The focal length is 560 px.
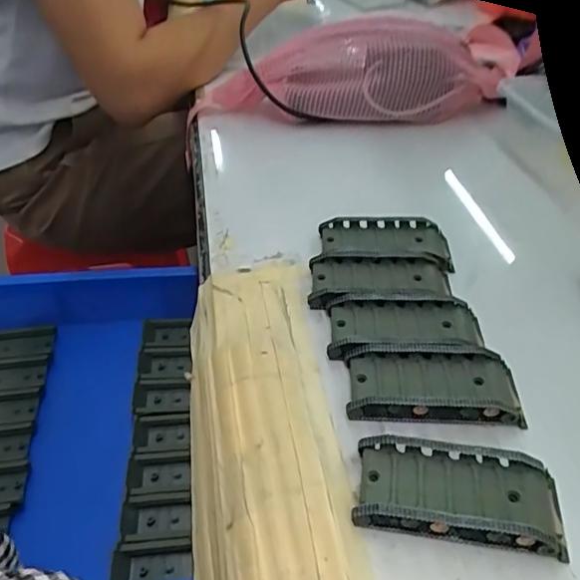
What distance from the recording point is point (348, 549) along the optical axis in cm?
25.7

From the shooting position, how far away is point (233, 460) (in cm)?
28.8

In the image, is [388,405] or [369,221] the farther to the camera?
[369,221]

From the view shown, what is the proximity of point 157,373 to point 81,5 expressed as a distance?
0.370 m

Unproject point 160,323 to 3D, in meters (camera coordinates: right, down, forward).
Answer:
(-0.155, 0.040, 0.670)

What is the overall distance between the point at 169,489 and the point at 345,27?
18.55 inches

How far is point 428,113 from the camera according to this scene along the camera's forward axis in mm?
567

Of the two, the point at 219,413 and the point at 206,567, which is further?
the point at 219,413

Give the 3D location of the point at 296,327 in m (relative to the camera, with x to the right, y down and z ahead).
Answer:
(0.004, 0.024, 0.361)

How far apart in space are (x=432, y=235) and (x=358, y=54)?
232 mm

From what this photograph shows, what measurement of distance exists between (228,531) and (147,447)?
1.025 feet

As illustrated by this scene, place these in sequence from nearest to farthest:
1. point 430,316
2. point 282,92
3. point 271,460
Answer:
point 271,460, point 430,316, point 282,92

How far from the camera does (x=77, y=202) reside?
0.809 metres

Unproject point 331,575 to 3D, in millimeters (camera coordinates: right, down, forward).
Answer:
(18, 125, 244)

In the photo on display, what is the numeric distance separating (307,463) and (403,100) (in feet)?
1.327

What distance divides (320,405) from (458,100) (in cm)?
39.8

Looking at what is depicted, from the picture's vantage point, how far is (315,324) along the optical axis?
368 mm

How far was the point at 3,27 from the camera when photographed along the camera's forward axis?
0.668 meters

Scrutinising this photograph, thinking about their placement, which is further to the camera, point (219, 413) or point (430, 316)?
point (430, 316)

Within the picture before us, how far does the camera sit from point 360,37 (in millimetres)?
540

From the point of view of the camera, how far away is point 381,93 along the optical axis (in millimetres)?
552

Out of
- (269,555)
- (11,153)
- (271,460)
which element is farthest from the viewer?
(11,153)

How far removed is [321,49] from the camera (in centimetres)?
54.5
